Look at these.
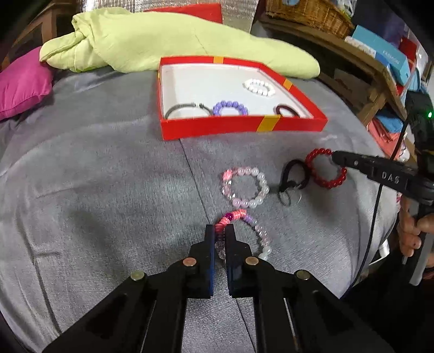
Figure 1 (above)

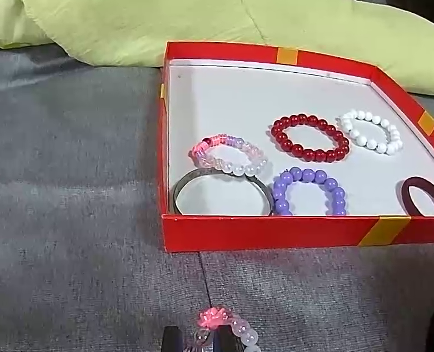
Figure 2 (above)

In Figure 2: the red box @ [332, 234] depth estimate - 7 in
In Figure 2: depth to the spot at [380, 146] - 11 in
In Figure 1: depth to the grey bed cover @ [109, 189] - 5 in
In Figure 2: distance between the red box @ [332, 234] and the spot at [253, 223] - 2 in
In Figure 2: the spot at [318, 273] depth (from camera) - 7 in
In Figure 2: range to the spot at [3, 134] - 11 in
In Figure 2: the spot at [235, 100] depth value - 13 in
